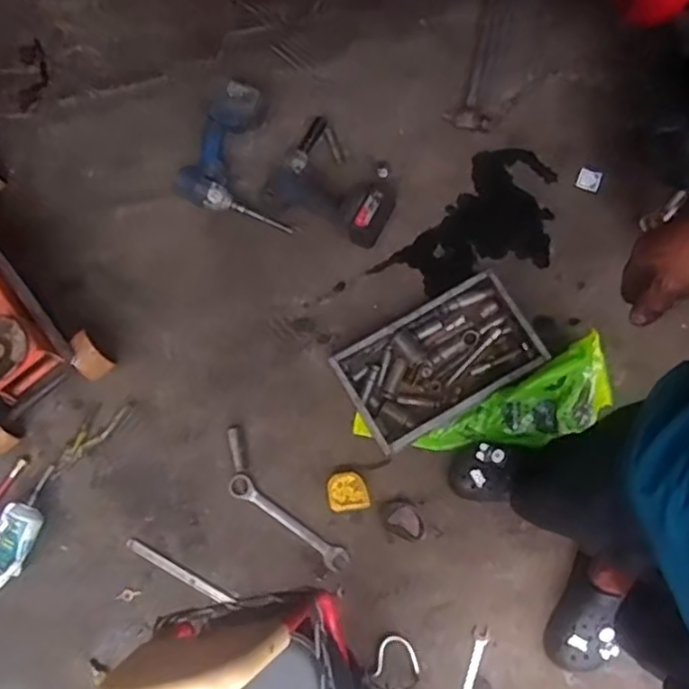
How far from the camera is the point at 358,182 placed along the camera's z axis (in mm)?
1376

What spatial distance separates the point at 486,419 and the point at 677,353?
0.374 meters

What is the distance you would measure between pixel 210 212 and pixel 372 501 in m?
0.644

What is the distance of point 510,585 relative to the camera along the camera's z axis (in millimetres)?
1190

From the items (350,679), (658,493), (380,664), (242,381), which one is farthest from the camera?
(242,381)

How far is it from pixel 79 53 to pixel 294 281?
66.1 cm

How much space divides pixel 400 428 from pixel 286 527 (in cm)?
27.1

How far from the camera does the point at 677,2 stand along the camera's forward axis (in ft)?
3.422

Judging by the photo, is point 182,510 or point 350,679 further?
point 182,510

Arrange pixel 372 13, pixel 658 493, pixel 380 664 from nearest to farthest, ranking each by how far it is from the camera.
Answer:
pixel 658 493, pixel 380 664, pixel 372 13

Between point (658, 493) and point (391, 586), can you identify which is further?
point (391, 586)

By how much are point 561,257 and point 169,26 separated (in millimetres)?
920

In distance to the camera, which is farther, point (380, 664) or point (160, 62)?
point (160, 62)

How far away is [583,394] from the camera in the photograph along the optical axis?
1209mm

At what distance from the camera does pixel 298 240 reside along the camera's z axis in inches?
53.16

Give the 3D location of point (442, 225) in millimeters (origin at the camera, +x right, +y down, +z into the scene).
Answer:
(192, -233, 1350)

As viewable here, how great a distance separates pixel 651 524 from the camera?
20.99 inches

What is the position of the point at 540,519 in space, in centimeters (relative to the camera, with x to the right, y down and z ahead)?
(22.0, 19.7, 77.3)

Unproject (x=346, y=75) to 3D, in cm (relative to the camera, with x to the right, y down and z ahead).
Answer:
(0.5, -54.7, 139.7)

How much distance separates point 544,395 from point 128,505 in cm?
78.5

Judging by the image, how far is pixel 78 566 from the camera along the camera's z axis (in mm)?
1224

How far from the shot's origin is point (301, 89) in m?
1.377

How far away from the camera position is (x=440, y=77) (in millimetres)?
1406
